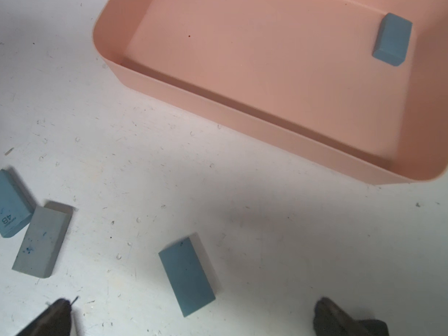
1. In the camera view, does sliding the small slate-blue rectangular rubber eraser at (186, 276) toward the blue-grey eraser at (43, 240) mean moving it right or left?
Left
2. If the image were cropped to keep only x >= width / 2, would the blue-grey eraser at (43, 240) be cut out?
Yes
